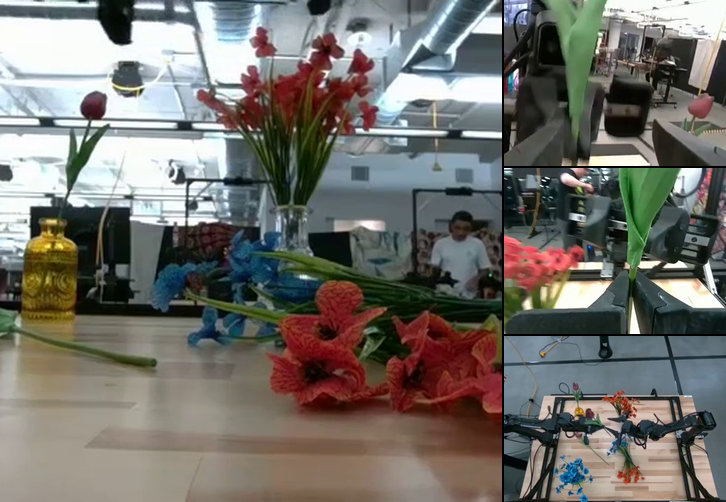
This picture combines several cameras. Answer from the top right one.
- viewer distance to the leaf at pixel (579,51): 12.9 cm
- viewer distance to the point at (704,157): 7.0 cm
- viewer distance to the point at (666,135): 9.2 cm
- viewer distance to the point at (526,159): 6.2 cm
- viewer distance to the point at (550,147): 7.6 cm
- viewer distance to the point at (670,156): 8.9 cm
